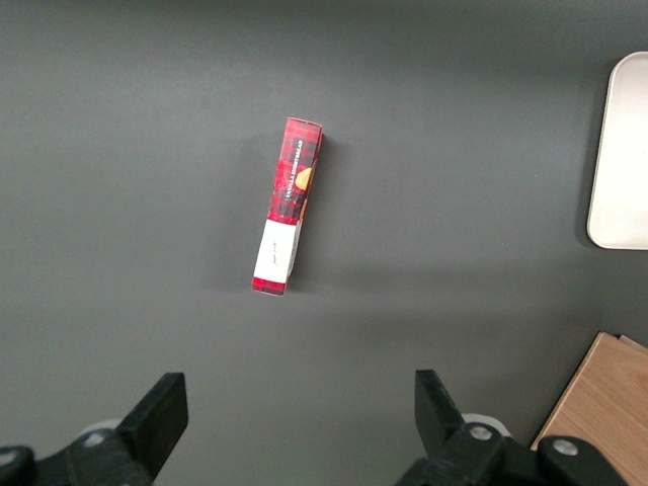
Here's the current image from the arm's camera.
### Find the distance between the spot at 52,170 and the camera. [centimeters] No need to be exact. Spell it out.
fifty-four centimetres

### Could you work out the distance between the spot at 455,459 and the spot at 376,297, in centimeters? No need to be exact. Spell it out.
fifty centimetres

### camera to the spot at 26,377 distance pls
[centimeters] No need to be exact. Spell it out.
sixty centimetres

### How much more distant than the spot at 455,459 is the spot at 259,454, in centimeters? No need to be exact. Spell it out.
fifty-five centimetres

### Tell me the distance from the viewpoint to the spot at 588,74. [centimeters] No need to be exact. Spell it out.
fifty-three centimetres

### What's the depth to the spot at 376,297, in centimeters? No need to be exact. Spell it out.
fifty-eight centimetres

### Camera distance of the spot at 171,36, in centimeters? No need to be exact. Spell it out.
fifty-one centimetres

